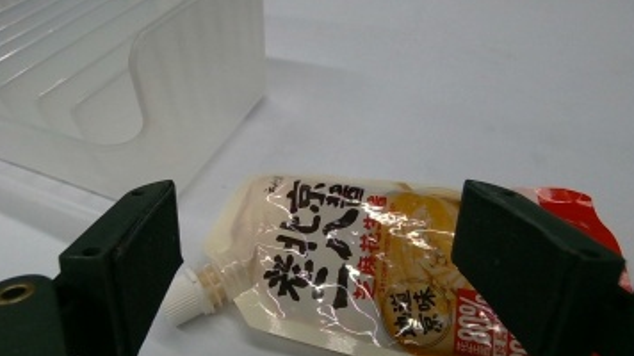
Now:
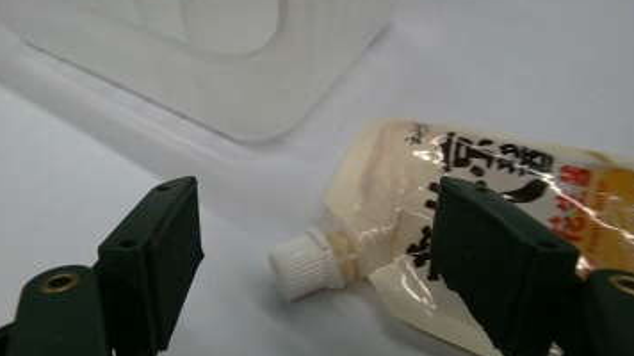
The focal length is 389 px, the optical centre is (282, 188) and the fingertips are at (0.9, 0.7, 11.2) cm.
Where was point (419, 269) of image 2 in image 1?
[272, 289]
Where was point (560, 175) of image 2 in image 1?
[367, 203]
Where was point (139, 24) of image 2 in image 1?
[45, 127]
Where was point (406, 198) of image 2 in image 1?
[263, 236]
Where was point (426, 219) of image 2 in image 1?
[277, 250]
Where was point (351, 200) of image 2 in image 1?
[222, 243]
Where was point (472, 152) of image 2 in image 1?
[311, 194]
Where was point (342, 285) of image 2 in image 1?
[214, 310]
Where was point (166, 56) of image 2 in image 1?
[68, 149]
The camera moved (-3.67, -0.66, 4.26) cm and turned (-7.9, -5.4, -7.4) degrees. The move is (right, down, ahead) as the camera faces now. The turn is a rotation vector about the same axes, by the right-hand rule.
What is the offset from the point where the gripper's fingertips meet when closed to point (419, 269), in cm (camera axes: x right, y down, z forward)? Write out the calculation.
Match in image 1: (272, 289)
Lens distortion: small
With the camera's turn undone = (272, 289) rotated by (7.9, 5.4, 7.4) degrees = (299, 234)
Parallax in x = 299 - 419 = -120 px
Pixels from centre = 299 - 282 = 17 px
Depth = (focal length × move right - pixels from centre × move ahead) / parallax = (389 × (-3.67) - 17 × 4.26) / (-120) = (-1427.63 - 72.42) / (-120) = -1500.05 / (-120) = 12.5 cm
Right of the camera = (x - centre x) × depth / focal length = (419 - 282) × 12.5 / 389 = 4.4 cm
Down from the camera = (y - centre y) × depth / focal length = (269 - 188) × 12.5 / 389 = 2.6 cm
From the fingertips = (right, down, depth) - fingertips = (4.4, 2.6, 12.5) - (0.9, 0.7, 11.2) = (3.5, 1.9, 1.3) cm
Would closing now pinch that exact spot? no
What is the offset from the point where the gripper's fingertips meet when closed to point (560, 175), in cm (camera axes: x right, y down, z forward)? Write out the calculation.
Match in image 1: (367, 203)
Lens distortion: small
With the camera's turn undone = (367, 203) rotated by (7.9, 5.4, 7.4) degrees = (407, 163)
Parallax in x = 407 - 560 = -153 px
Pixels from centre = 407 - 282 = 125 px
Depth = (focal length × move right - pixels from centre × move ahead) / parallax = (389 × (-3.67) - 125 × 4.26) / (-153) = (-1427.63 - 532.5) / (-153) = -1960.13 / (-153) = 12.8 cm
Right of the camera = (x - centre x) × depth / focal length = (560 - 282) × 12.8 / 389 = 9.1 cm
Down from the camera = (y - centre y) × depth / focal length = (175 - 188) × 12.8 / 389 = -0.4 cm
From the fingertips = (right, down, depth) - fingertips = (9.1, -0.4, 12.8) - (0.9, 0.7, 11.2) = (8.2, -1.1, 1.6) cm
Would closing now pinch that exact spot? no
